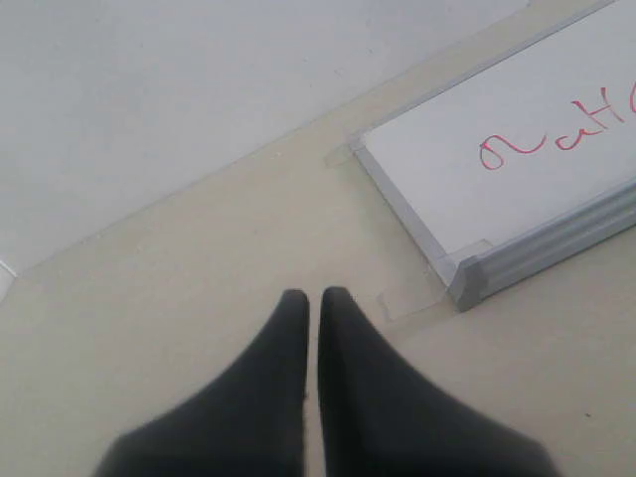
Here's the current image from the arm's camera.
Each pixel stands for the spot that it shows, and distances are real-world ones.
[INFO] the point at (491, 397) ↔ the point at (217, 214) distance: 395 millimetres
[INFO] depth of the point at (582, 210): 311 millimetres
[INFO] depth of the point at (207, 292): 479 millimetres
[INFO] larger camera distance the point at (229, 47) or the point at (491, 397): the point at (229, 47)
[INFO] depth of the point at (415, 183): 441 millimetres
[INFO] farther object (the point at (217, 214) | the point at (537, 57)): the point at (217, 214)
